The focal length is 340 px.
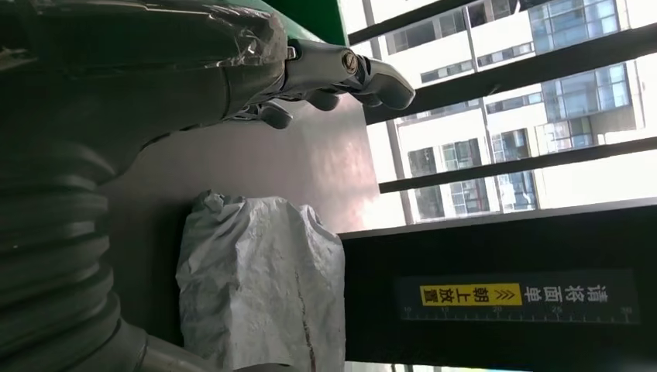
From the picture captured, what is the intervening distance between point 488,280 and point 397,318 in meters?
0.097

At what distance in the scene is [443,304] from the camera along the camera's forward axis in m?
0.315

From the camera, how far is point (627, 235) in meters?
0.254

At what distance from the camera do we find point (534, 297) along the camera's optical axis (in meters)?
0.283

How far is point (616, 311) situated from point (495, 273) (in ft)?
0.289

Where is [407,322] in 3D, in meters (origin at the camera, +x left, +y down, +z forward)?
(-0.078, 0.137, 0.331)

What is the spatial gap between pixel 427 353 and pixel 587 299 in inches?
5.77

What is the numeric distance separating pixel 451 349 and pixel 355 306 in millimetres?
100

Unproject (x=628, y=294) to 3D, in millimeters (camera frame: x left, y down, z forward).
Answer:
(-232, 86, 256)

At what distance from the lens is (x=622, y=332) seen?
0.260 meters

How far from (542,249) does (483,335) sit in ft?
0.312

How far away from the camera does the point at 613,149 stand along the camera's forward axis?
170.2cm

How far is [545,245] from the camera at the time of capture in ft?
0.909

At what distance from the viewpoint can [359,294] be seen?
35.0 centimetres

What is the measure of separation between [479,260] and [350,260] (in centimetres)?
12.5

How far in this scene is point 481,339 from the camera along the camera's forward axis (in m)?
0.304

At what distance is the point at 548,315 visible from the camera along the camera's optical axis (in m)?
0.280

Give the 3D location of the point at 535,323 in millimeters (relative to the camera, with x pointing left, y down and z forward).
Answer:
(-178, 120, 284)
